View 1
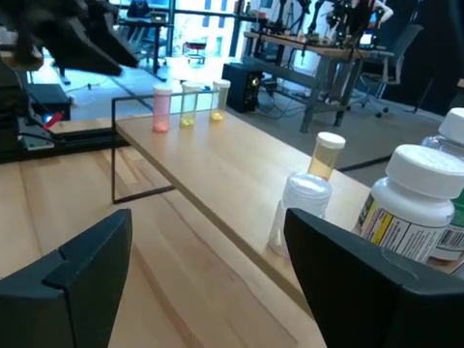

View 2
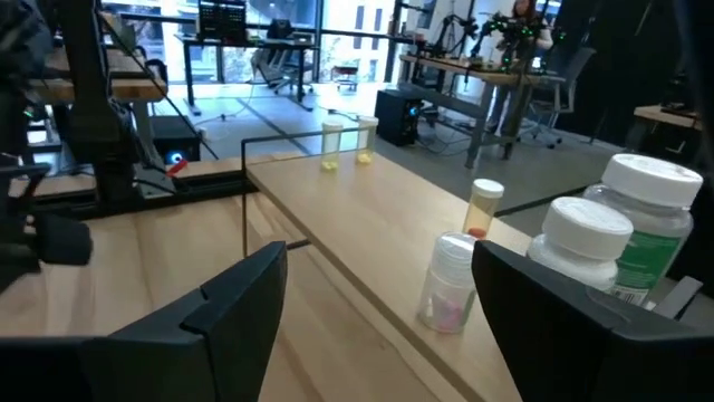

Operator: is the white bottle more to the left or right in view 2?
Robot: right
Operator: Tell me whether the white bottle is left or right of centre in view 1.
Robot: right
